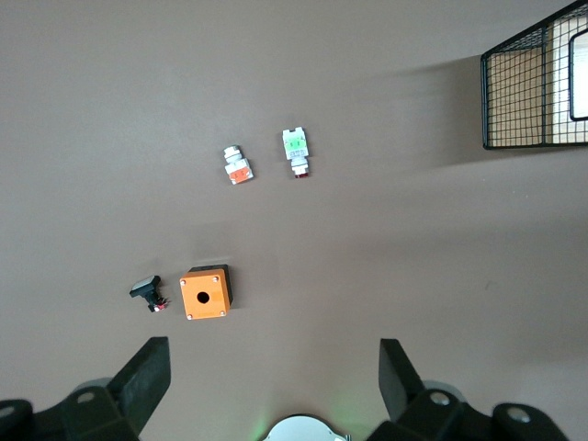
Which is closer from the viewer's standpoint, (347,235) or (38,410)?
(347,235)

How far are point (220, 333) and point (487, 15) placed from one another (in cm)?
73.5

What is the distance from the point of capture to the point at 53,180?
0.646 meters

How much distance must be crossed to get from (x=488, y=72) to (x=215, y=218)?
0.533 m

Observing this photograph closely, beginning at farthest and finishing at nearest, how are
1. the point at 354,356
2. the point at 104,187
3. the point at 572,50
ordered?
the point at 354,356, the point at 104,187, the point at 572,50

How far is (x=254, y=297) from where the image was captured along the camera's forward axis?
2.240 feet

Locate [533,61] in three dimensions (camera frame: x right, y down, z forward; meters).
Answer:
(0.322, -0.223, 0.481)

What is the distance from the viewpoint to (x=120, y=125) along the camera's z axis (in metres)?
0.625

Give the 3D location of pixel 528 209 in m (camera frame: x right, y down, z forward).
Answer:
(0.421, -0.026, 0.641)

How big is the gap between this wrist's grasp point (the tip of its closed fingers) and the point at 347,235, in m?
0.505

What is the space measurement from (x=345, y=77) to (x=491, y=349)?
58.6 cm

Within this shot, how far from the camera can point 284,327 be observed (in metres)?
0.693

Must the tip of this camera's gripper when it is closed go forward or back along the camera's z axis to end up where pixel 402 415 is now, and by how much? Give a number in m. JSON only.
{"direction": "back", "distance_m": 0.068}

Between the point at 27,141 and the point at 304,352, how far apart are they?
0.644 meters

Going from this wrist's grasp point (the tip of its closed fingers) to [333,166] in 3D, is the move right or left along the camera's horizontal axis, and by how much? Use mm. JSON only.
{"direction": "right", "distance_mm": 76}

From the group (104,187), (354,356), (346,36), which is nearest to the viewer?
(346,36)

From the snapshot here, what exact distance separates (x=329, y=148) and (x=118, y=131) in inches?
14.78

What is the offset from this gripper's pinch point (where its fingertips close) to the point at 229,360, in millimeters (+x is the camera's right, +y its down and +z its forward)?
(-125, 210, 545)

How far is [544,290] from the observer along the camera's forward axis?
0.670 metres

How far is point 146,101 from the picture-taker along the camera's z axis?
617 millimetres

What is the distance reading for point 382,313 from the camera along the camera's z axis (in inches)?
26.94

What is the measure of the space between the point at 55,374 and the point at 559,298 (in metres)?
1.007

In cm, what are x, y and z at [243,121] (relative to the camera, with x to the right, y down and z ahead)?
(-9.4, -17.9, 62.1)

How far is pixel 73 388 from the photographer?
0.726 meters

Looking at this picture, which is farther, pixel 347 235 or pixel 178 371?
pixel 178 371

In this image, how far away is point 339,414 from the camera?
72.8cm

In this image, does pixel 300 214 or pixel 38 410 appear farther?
pixel 38 410
